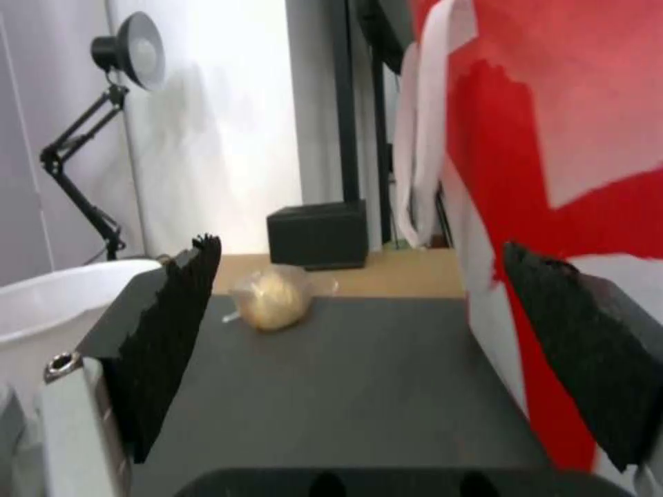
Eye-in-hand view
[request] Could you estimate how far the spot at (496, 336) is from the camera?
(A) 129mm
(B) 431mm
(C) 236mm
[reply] C
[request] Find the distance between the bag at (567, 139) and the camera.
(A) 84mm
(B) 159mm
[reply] B
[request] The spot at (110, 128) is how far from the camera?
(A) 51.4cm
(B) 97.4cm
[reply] B
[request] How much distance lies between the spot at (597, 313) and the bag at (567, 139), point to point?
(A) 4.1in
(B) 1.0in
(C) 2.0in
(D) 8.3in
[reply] A
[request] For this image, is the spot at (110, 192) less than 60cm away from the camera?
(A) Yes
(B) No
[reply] B
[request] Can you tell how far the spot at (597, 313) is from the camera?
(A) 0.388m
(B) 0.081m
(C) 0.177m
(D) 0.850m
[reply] B
